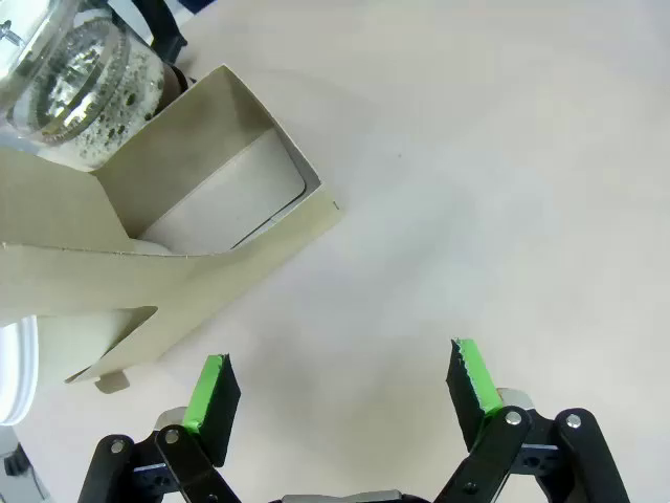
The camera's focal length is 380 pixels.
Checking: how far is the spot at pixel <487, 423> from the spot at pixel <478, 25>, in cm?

About 28.5 cm.

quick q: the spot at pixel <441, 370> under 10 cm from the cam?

No.

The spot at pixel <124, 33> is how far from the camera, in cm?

About 16.5 cm.

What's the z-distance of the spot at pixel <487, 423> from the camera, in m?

About 0.096 m.

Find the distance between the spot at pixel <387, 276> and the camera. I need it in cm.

About 24.3 cm.

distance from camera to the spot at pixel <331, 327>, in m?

About 0.246 m.

